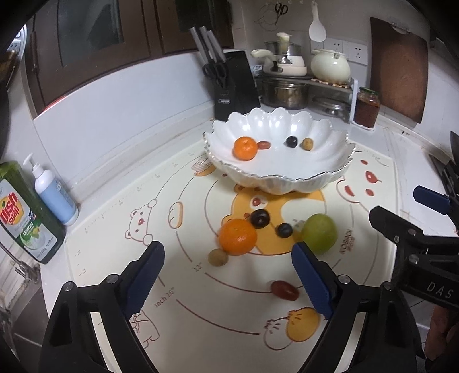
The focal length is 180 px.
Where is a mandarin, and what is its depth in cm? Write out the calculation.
Location: (245, 147)
Edges: (233, 146), (257, 151)
Apparent size = sqrt((257 - 233)^2 + (151 - 146)^2) = 25 px
Actual size: about 4.8 cm
Depth = focal length * actual size / apparent size = 180 * 4.8 / 25 = 34.6 cm
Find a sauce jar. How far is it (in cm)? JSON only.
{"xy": [367, 106], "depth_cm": 40.7}
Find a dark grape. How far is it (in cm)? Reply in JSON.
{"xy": [291, 141], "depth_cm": 35.5}
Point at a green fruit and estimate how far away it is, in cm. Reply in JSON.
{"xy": [319, 233], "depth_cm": 17.9}
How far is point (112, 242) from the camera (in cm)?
24.3
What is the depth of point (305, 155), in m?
0.342
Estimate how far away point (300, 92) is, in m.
0.543
